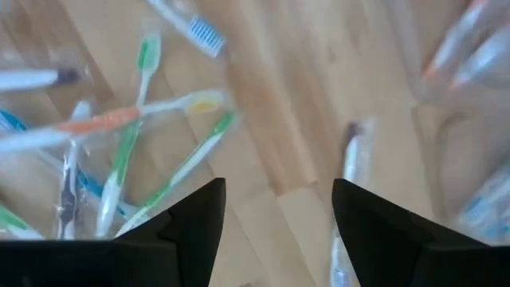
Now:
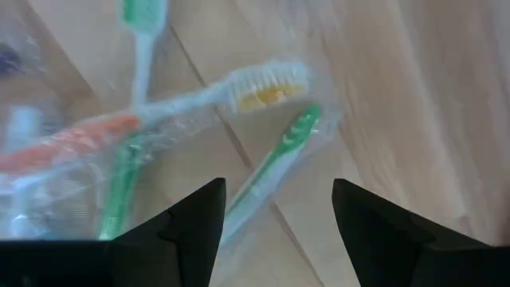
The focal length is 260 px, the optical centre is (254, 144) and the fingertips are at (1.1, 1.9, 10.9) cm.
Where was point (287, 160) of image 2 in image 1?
[215, 139]
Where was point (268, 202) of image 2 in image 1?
[204, 161]
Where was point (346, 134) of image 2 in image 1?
[246, 127]
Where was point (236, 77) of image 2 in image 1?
[191, 96]
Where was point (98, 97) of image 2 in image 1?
[118, 100]
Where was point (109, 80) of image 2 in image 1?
[126, 92]
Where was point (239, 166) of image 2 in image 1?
[190, 141]
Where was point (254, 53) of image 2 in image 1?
[201, 84]
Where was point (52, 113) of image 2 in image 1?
[95, 105]
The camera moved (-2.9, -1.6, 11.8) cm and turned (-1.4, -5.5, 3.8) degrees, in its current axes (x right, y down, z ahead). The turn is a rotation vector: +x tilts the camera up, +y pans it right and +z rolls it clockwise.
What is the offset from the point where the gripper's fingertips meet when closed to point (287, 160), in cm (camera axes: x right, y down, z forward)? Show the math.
Match in image 1: (215, 139)
Lens distortion: small
Corrected for the turn = (215, 139) rotated by (1.4, 5.5, -3.8) degrees = (240, 134)
Disparity in x = 240 - 287 = -47 px
Pixels from centre = 240 - 254 = -14 px
Depth = (focal length * move right - pixels from centre * move ahead) / disparity = (260 * (-2.9) - (-14) * 11.8) / (-47) = (-754 - (-165.2)) / (-47) = -588.8 / (-47) = 12.5 cm
Right of the camera = (x - centre x) * depth / focal length = (287 - 254) * 12.5 / 260 = 1.6 cm
Down from the camera = (y - centre y) * depth / focal length = (160 - 144) * 12.5 / 260 = 0.8 cm
From the fingertips = (right, down, depth) - fingertips = (1.6, 0.8, 12.5) - (1.1, 1.9, 10.9) = (0.5, -1.1, 1.6) cm
Is that point where the fingertips would close? no
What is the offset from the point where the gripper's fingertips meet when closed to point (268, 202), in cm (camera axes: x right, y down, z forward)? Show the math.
Match in image 1: (204, 161)
Lens distortion: small
Corrected for the turn = (204, 161) rotated by (1.4, 5.5, -3.8) degrees = (231, 157)
Disparity in y = 157 - 202 = -45 px
Pixels from centre = 157 - 144 = 13 px
Depth = (focal length * move down - pixels from centre * move ahead) / disparity = (260 * (-1.6) - 13 * 11.8) / (-45) = (-416 - 153.4) / (-45) = -569.4 / (-45) = 12.7 cm
Right of the camera = (x - centre x) * depth / focal length = (268 - 254) * 12.7 / 260 = 0.7 cm
Down from the camera = (y - centre y) * depth / focal length = (202 - 144) * 12.7 / 260 = 2.8 cm
From the fingertips = (right, down, depth) - fingertips = (0.7, 2.8, 12.7) - (1.1, 1.9, 10.9) = (-0.4, 0.9, 1.8) cm
Is that point where the fingertips would close? maybe
